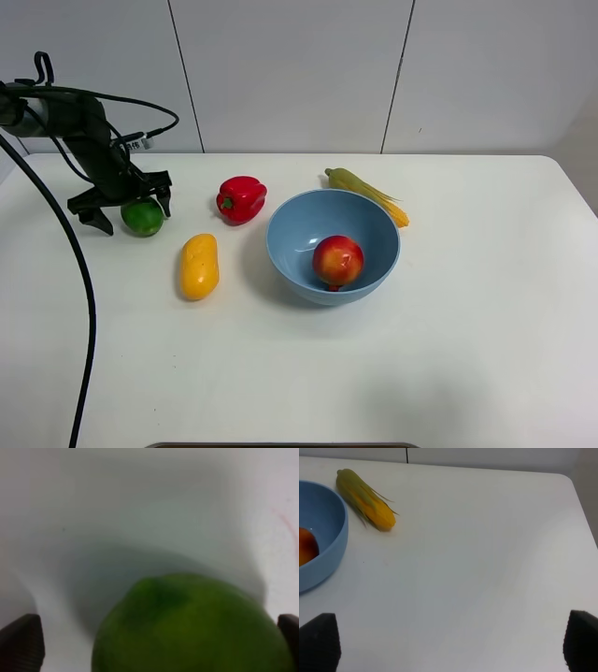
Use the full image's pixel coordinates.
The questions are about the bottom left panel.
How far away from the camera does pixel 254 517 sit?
11.2cm

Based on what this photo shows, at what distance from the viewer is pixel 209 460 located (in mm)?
104

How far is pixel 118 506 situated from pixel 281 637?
88 mm

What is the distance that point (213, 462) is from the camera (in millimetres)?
105

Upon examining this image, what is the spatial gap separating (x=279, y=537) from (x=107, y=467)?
0.291 feet

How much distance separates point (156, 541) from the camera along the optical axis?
0.367 ft

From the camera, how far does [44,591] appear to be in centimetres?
11.5

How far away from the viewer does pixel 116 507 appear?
0.11m

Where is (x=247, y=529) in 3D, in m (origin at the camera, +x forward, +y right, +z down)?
(0.113, 0.048, -0.010)

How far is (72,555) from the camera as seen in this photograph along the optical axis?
0.11 m

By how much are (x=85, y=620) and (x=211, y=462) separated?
99 millimetres

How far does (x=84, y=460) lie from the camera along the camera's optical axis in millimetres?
101

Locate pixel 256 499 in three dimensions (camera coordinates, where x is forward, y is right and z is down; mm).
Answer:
(110, 51, -24)

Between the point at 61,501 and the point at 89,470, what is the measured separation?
19 mm

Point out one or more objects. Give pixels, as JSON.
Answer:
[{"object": "lime", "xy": [187, 630]}]
